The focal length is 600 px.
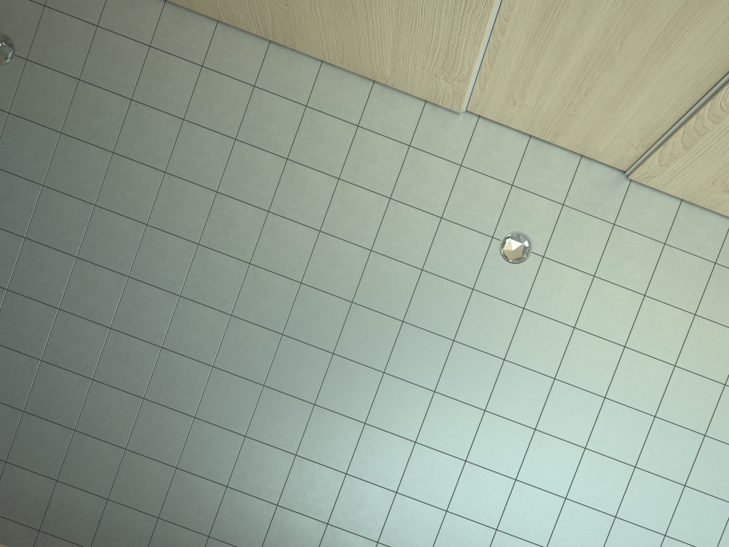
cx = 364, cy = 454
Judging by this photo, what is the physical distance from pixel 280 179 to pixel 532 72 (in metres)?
1.47

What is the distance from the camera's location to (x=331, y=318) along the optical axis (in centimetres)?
359

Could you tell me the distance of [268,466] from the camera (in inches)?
143

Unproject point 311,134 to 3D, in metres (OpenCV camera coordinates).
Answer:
(-0.31, -1.88, 3.54)

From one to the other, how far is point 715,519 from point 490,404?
153 cm

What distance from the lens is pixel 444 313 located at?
3.59 m

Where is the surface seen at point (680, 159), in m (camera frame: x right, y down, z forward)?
(1.67, -1.56, 3.20)

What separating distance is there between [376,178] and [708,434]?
2498 millimetres

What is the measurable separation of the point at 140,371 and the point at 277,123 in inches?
65.4

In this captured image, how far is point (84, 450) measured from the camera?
362 cm

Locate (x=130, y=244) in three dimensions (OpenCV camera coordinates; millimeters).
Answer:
(-1380, -1239, 3570)

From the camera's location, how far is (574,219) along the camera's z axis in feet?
11.7

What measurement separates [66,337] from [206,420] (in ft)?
3.16

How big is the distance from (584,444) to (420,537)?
113 centimetres

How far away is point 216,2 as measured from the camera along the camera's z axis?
131 inches

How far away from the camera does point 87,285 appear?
11.7 ft

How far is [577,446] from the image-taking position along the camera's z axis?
11.9ft

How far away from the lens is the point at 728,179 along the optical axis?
3205mm
